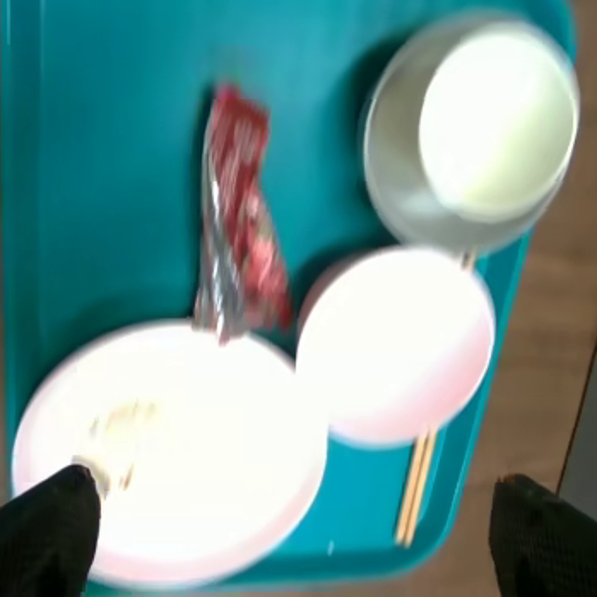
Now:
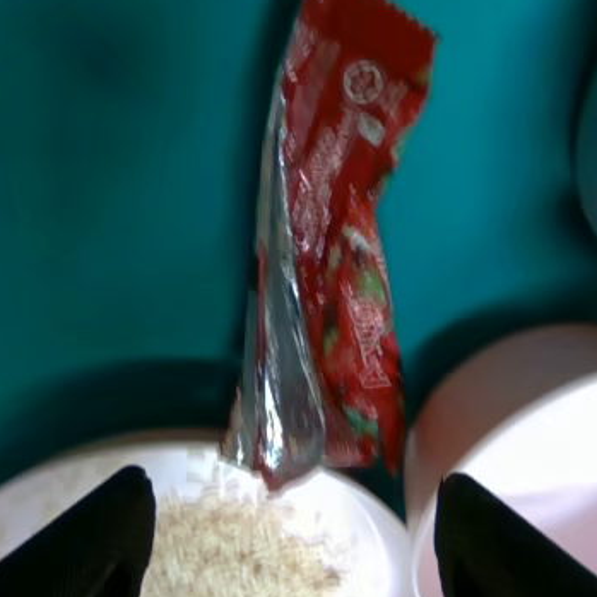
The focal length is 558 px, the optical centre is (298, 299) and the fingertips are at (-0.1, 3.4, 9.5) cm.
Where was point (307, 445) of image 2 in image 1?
[238, 319]
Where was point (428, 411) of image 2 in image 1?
[304, 303]
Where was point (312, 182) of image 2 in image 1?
[225, 181]
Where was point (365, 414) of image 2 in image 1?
[268, 302]
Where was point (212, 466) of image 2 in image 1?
[188, 333]
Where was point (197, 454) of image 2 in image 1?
[180, 328]
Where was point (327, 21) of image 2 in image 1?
[225, 104]
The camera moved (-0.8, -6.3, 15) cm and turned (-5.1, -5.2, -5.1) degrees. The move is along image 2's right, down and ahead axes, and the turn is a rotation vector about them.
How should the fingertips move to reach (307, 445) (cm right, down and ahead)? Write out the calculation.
In image 1: (238, 319)
Lens distortion: small
With the camera's turn undone = (238, 319) rotated by (5.1, 5.2, 5.1) degrees = (289, 266)
Shift in y = 266 - 445 = -179 px
Pixels from centre = 266 - 299 = -33 px
Depth = (focal length · move down - pixels from centre · move ahead) / shift = (558 · (-6.3) - (-33) · 15) / (-179) = (-3515.4 - (-495)) / (-179) = -3020.4 / (-179) = 16.9 cm
Right of the camera = (x - centre x) · depth / focal length = (307 - 298) · 16.9 / 558 = 0.3 cm
Down from the camera = (y - centre y) · depth / focal length = (445 - 299) · 16.9 / 558 = 4.4 cm
Offset = (right, down, depth) - fingertips = (0.3, 4.4, 16.9) - (-0.1, 3.4, 9.5) = (0.4, 1.0, 7.4) cm
Between the fingers? no
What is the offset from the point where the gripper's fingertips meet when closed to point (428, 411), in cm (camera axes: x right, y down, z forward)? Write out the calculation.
In image 1: (304, 303)
Lens distortion: small
With the camera's turn undone = (304, 303) rotated by (5.1, 5.2, 5.1) degrees = (357, 256)
Shift in y = 256 - 411 = -155 px
Pixels from centre = 256 - 299 = -43 px
Depth = (focal length · move down - pixels from centre · move ahead) / shift = (558 · (-6.3) - (-43) · 15) / (-155) = (-3515.4 - (-645)) / (-155) = -2870.4 / (-155) = 18.5 cm
Right of the camera = (x - centre x) · depth / focal length = (428 - 298) · 18.5 / 558 = 4.3 cm
Down from the camera = (y - centre y) · depth / focal length = (411 - 299) · 18.5 / 558 = 3.7 cm
Offset = (right, down, depth) - fingertips = (4.3, 3.7, 18.5) - (-0.1, 3.4, 9.5) = (4.4, 0.3, 9.0) cm
Between the fingers? no
